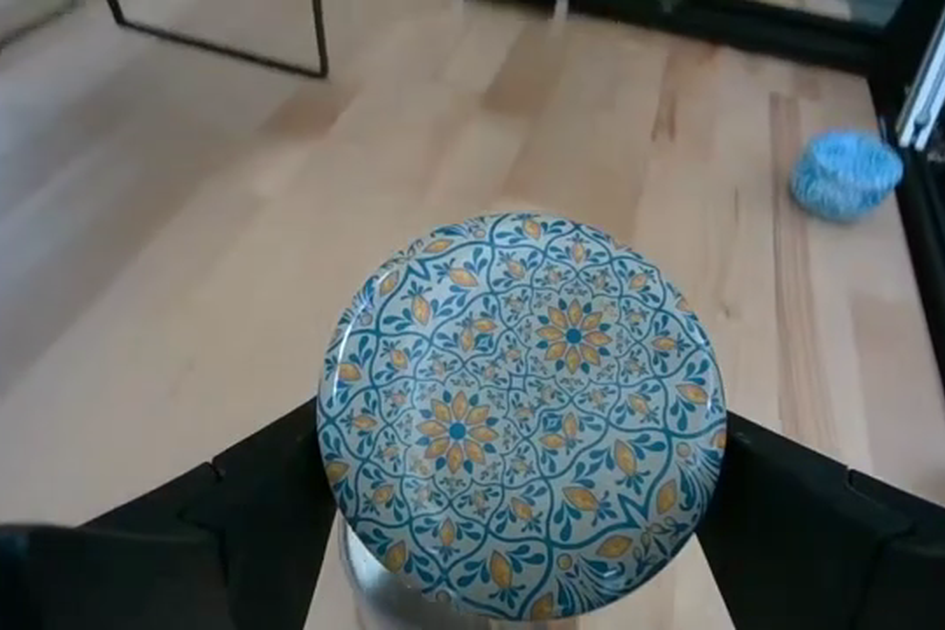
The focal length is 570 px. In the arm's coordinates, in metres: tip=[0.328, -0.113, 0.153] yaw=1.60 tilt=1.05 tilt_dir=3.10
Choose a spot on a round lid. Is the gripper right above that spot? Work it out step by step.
Round lid: at (524, 412)
Spot straight below the gripper: (507, 419)
Gap right in the picture ≈ -0.002 m
Gap up in the picture ≈ -0.012 m
Picture right, in the arm's axes = (cos(yaw), sin(yaw)) = (cos(1.60), sin(1.60)) = (-0.029, 1.000)
Picture up, in the arm's axes = (-sin(yaw), cos(yaw)) = (-1.000, -0.029)
Move = gap right × picture right + gap up × picture up = -0.002 × (-0.029, 1.000) + (-0.012) × (-1.000, -0.029) = (0.012, -0.002) m
Goal = tip + move = (0.328, -0.113) + (0.012, -0.002) = (0.340, -0.115) m
Distance to move = √(0.012² + (-0.002)²) = 0.012 m
Lined up (within 0.02 m)? 0.012 < 0.02, so yes
